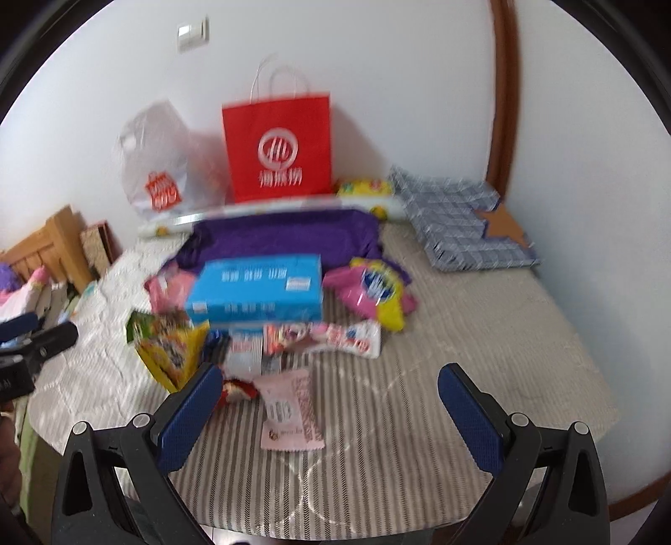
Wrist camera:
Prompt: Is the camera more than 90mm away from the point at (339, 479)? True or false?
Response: True.

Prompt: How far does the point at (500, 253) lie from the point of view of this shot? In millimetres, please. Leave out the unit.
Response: 394

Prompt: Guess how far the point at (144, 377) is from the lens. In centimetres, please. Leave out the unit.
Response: 24.1

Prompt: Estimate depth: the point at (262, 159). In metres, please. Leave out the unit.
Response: 0.489

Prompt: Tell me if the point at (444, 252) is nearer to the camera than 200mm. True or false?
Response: False.

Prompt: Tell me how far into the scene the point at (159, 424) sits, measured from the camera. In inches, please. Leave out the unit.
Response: 2.4

